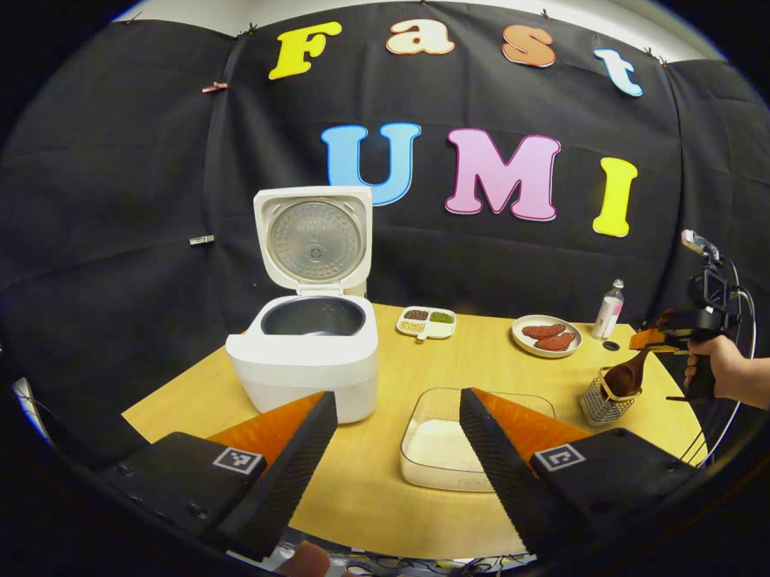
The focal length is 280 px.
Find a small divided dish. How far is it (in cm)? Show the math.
Position in the image: (421, 321)
Opposite edges: (397, 320), (455, 327)
Apparent size = sqrt((455 - 397)^2 + (327 - 320)^2) = 58 px
True size: about 16.5 cm
Depth = focal length * true size / apparent size = 280 * 16.5 / 58 = 79.7 cm
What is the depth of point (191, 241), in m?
0.864
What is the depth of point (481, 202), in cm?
78.5
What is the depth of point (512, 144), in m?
0.703
